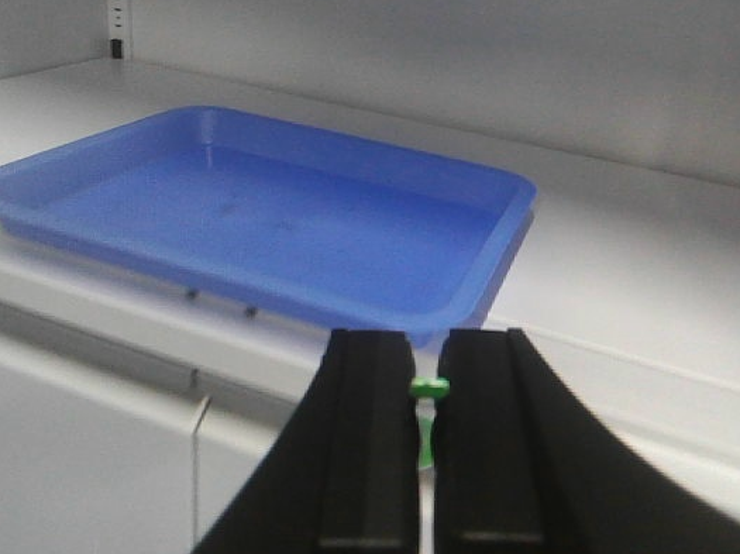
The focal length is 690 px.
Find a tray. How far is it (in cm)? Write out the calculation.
Location: (322, 226)
Endpoints: (25, 159), (504, 268)
Span in pixels = sqrt((504 - 25)^2 + (268 - 159)^2) = 491 px
Real span: about 33.0 cm
Distance = focal length * real span / span in pixels = 690 * 33.0 / 491 = 46.4 cm
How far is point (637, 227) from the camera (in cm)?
56.7
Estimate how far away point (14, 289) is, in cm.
42.5
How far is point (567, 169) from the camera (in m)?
0.676
